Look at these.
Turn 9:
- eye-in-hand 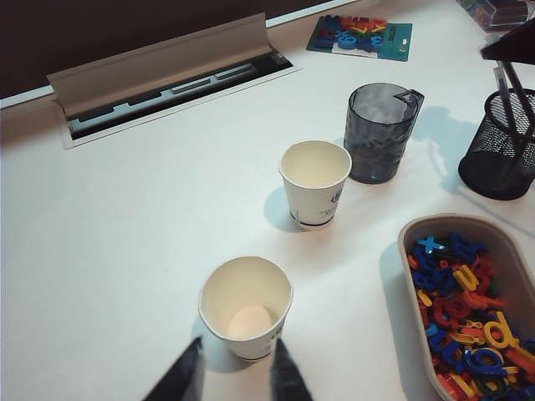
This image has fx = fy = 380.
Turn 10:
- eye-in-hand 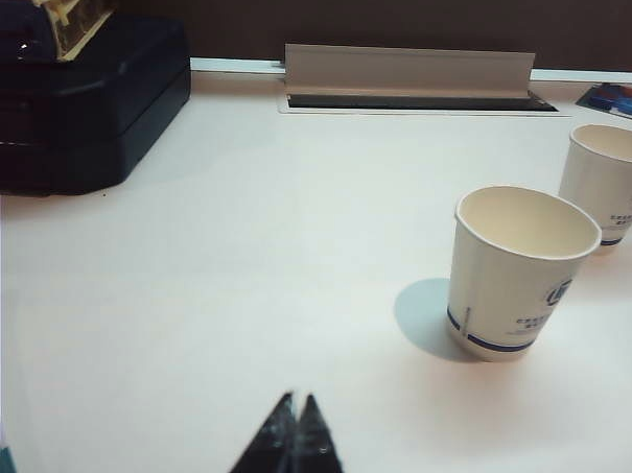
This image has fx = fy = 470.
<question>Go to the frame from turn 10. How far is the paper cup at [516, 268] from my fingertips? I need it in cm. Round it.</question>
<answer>17 cm</answer>
